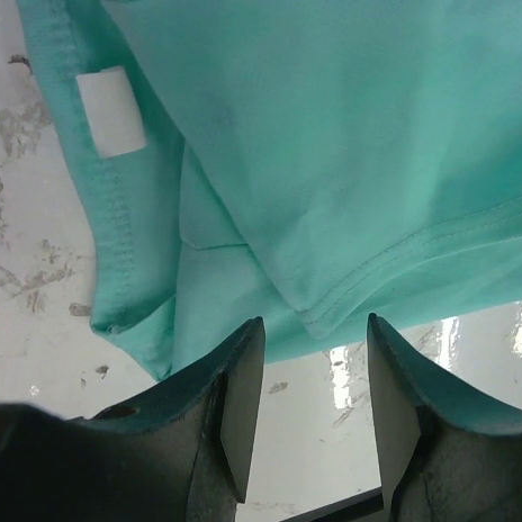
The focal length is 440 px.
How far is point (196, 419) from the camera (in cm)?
7.0
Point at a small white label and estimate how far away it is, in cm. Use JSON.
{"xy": [107, 96], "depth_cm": 12.8}
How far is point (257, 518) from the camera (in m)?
0.30
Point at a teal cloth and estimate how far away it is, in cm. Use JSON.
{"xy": [413, 162], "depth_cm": 17.0}
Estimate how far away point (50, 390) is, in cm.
19.3
